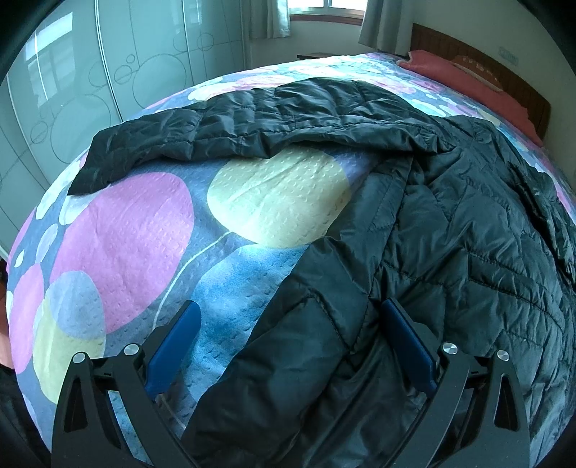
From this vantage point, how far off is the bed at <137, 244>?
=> That's 12.4 cm.
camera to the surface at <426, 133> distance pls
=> 14.7 cm or so.
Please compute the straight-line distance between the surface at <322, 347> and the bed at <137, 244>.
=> My estimate is 13.1 cm.
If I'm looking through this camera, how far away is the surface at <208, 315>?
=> I'd estimate 10.3 cm.
